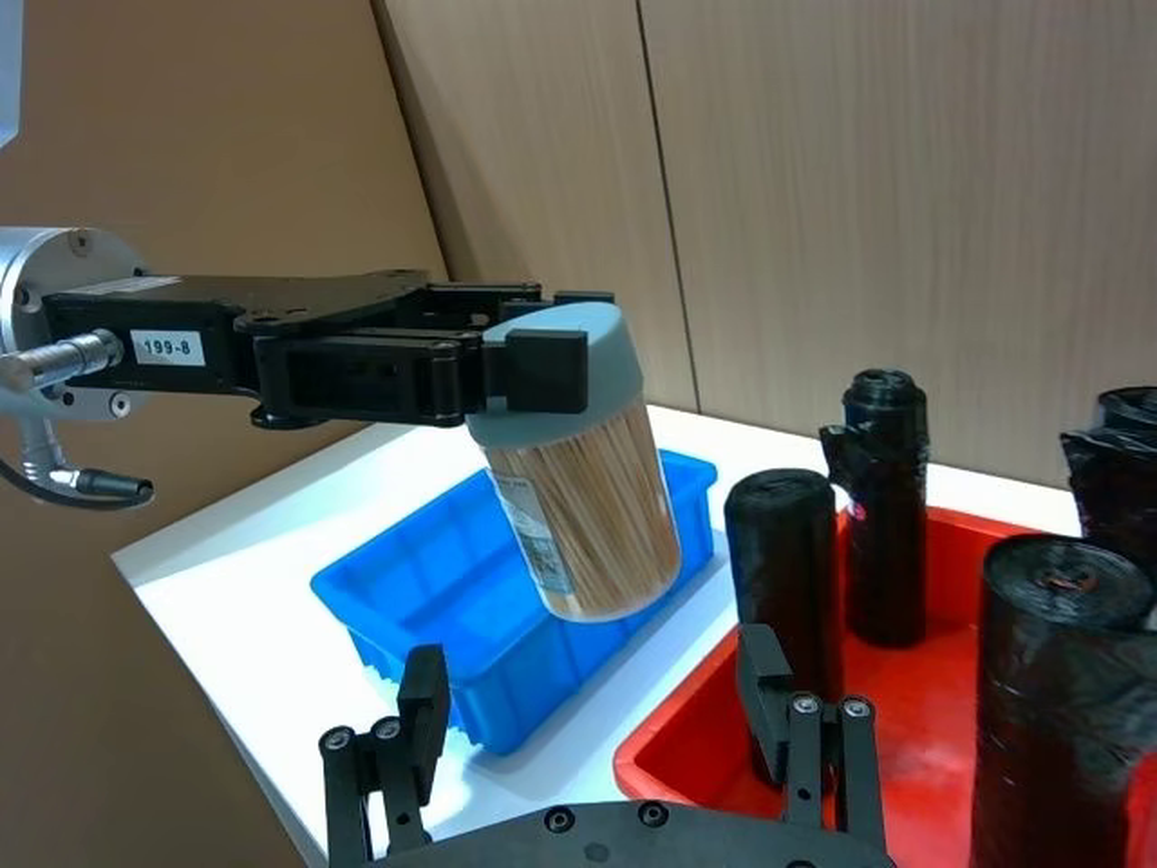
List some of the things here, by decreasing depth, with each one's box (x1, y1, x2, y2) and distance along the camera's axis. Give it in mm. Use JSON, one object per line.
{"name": "blue plastic basket", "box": [311, 452, 718, 754], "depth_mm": 551}
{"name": "black wrapped bottle", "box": [821, 369, 929, 647], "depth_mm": 356}
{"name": "red plastic bin", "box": [615, 508, 1157, 868], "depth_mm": 328}
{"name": "black wrapped bottle", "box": [725, 470, 842, 702], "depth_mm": 278}
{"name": "black wrapped bottle", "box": [971, 535, 1157, 868], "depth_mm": 204}

